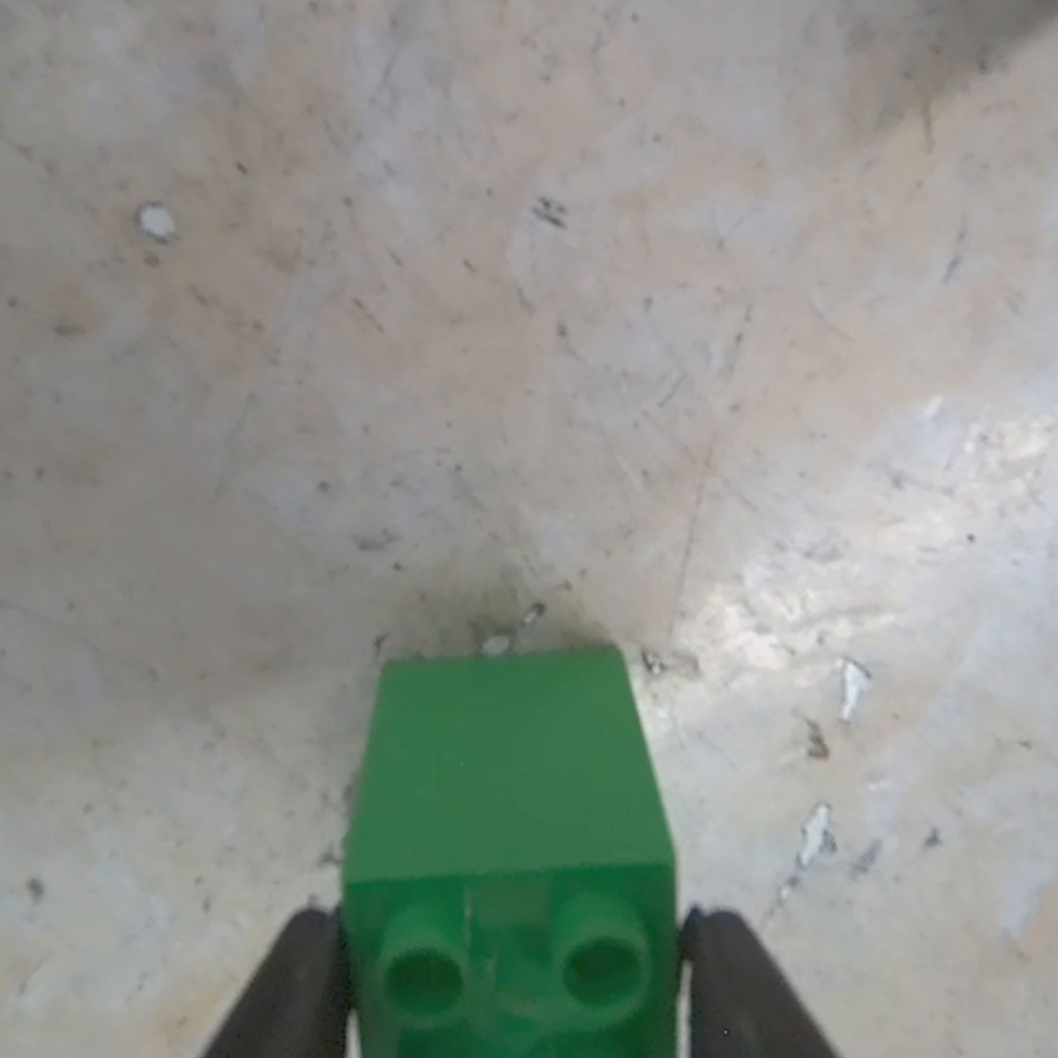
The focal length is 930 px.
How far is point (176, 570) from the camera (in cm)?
11.7
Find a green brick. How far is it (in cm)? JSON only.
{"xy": [507, 843], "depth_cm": 8.9}
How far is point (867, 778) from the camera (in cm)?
12.6
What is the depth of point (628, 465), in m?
0.114
